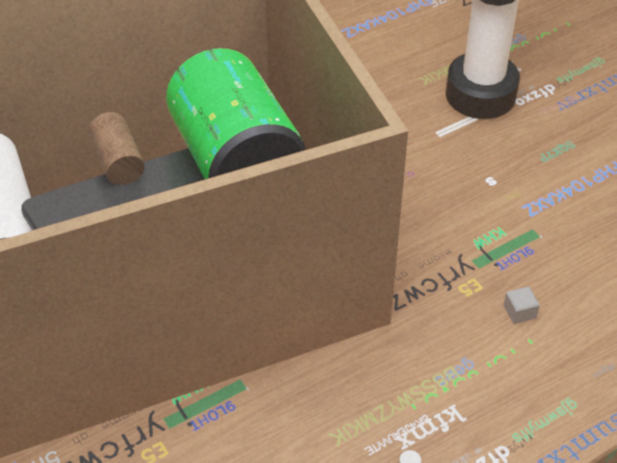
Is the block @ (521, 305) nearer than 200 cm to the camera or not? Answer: Yes.
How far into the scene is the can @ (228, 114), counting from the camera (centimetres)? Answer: I'd say 76.2 cm.
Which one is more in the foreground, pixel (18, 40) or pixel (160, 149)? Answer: Pretty sure it's pixel (18, 40).
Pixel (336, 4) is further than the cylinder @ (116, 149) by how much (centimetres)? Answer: It's 39.7 cm farther away.
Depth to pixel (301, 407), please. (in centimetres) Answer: Approximately 85.1 cm.
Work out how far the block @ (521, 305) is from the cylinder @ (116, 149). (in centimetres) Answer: Around 35.0 cm.
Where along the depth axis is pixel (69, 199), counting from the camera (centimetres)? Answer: 78.9 cm or so.
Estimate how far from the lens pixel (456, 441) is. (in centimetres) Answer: I'd estimate 83.1 cm.
